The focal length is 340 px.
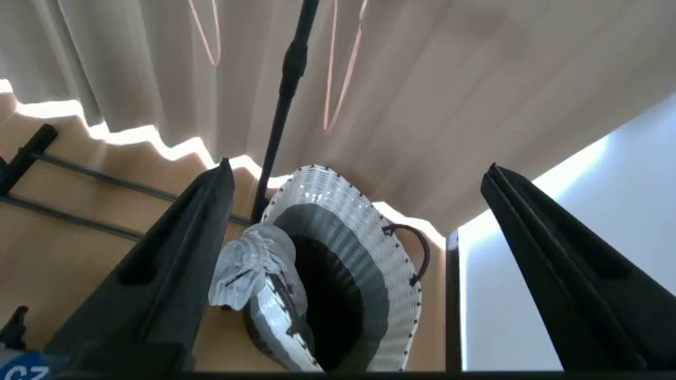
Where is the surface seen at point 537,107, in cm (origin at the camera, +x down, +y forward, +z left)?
(-21.0, 84.4, -48.9)

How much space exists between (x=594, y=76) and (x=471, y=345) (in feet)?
2.648

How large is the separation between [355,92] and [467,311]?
30.80 inches

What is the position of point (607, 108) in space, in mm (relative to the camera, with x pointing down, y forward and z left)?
(-193, 784, -617)

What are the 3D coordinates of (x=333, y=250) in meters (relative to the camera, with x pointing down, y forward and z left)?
(0.169, 1.001, 0.013)

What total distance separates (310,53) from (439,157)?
50.4cm

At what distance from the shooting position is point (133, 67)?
34.92 inches

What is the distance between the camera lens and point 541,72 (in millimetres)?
768

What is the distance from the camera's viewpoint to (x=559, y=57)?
0.733 m

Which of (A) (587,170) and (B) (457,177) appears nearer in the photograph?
(A) (587,170)

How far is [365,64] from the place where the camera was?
0.809m

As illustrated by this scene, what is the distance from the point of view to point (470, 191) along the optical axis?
1.145 m

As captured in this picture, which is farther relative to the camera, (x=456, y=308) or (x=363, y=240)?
(x=456, y=308)

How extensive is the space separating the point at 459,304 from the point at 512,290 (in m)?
0.222

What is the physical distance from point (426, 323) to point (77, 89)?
1.289 meters

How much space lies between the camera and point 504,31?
70.1 centimetres

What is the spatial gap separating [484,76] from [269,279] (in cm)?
65.0

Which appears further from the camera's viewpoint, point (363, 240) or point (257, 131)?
point (257, 131)

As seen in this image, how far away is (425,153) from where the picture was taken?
3.432 ft

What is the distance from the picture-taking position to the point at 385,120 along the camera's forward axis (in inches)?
37.56

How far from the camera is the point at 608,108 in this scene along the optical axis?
30.84 inches
